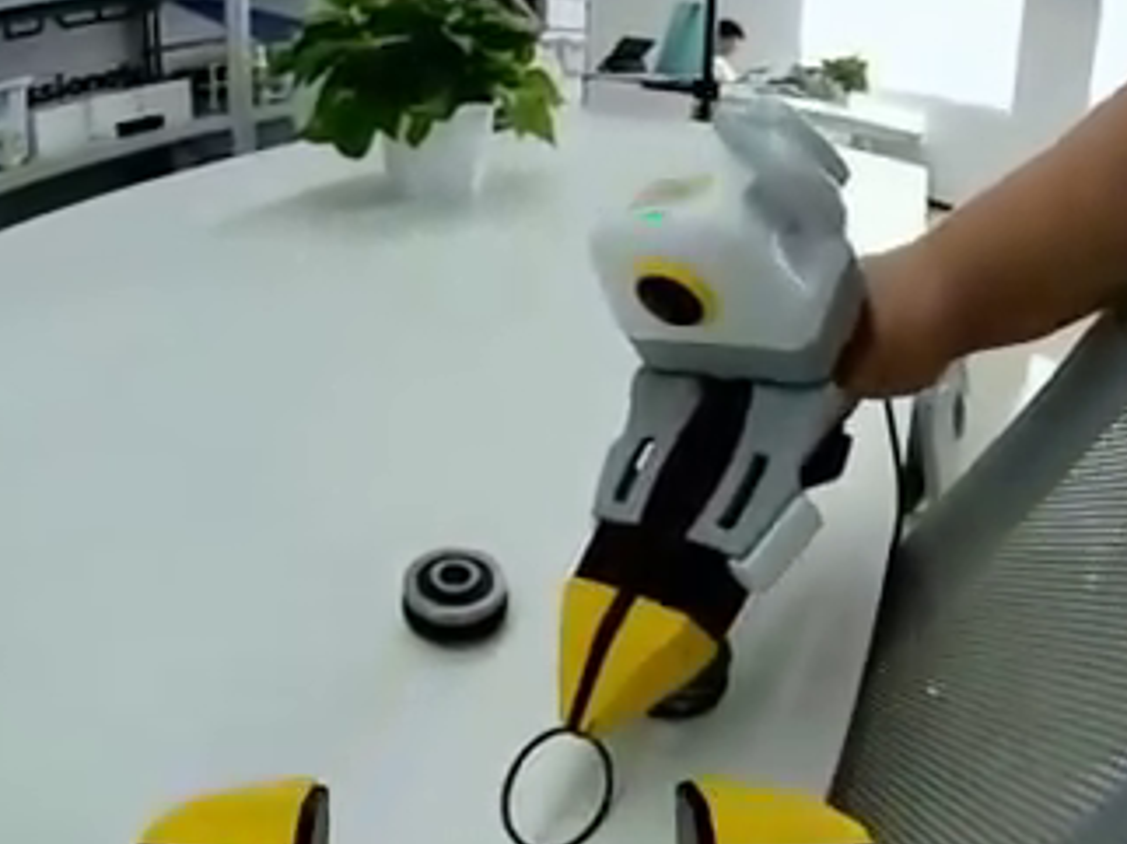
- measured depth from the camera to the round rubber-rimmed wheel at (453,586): 0.288 m
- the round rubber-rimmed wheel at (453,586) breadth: 0.040 m
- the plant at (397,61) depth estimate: 0.784 m
